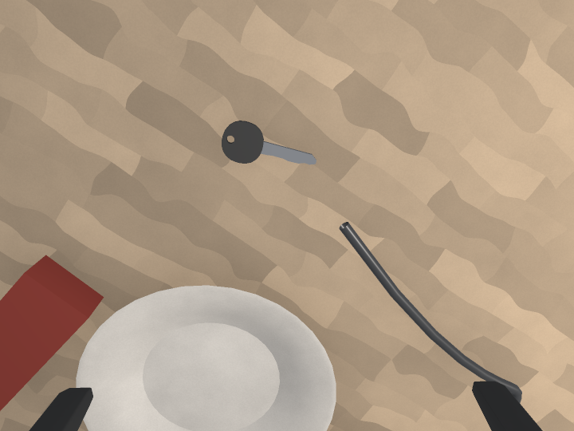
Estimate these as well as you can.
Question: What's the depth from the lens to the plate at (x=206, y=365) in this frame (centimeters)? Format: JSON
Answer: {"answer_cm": 25.2}

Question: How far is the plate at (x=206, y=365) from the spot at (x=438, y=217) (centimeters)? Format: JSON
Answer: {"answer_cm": 16.2}

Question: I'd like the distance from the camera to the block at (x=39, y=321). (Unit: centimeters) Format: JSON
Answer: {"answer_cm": 21.8}

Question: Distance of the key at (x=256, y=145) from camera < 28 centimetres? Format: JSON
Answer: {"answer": true}

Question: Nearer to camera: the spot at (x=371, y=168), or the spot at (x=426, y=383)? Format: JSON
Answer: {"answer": "spot at (x=371, y=168)"}

